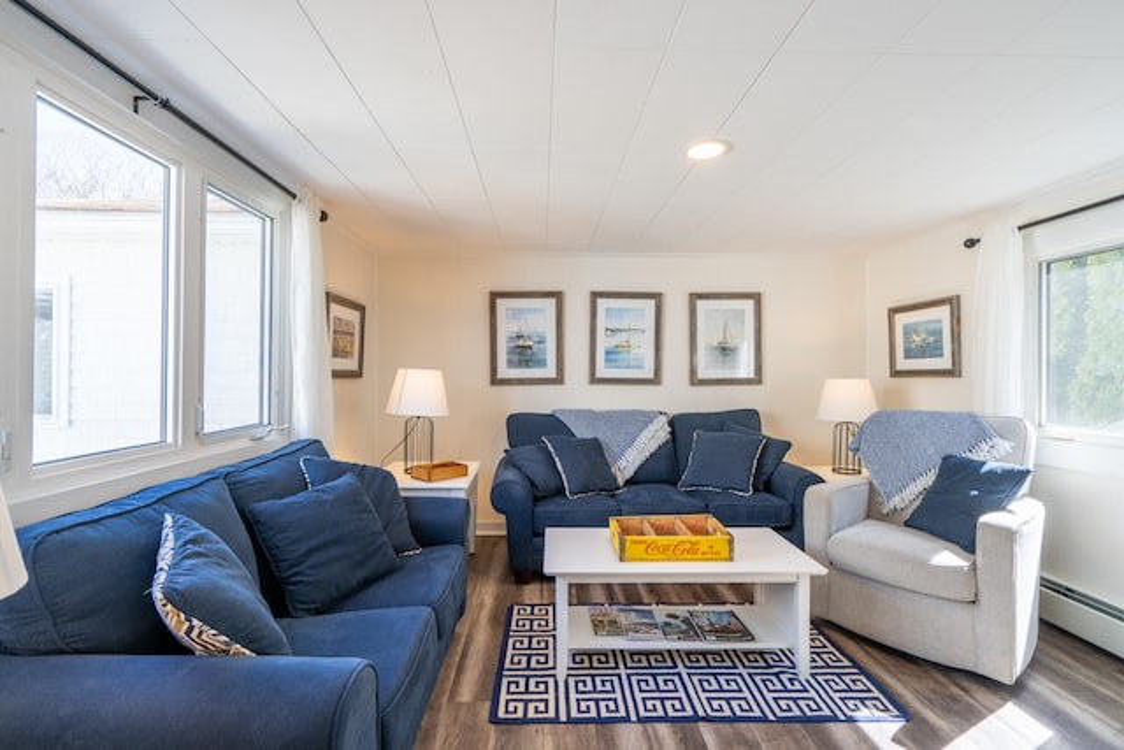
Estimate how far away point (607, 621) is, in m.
2.412
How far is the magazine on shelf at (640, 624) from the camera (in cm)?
241.2
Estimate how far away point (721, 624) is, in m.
2.383
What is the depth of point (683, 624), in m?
2.375
